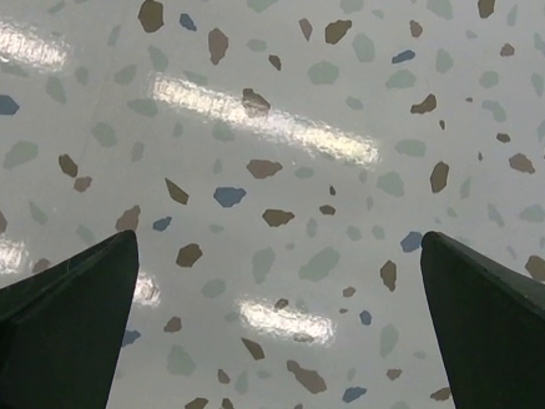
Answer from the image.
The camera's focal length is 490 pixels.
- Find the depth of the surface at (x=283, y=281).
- Around 30.3 centimetres.
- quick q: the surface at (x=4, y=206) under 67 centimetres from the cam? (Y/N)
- Y.
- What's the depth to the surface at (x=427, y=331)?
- Around 32.2 centimetres.
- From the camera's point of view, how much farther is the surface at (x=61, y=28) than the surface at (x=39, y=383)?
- Around 17.8 centimetres.
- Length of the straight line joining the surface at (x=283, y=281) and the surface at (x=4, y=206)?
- Around 16.4 centimetres.
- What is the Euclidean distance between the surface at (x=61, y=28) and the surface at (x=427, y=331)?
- Around 28.9 centimetres.
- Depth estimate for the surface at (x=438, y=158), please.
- Around 31.5 centimetres.
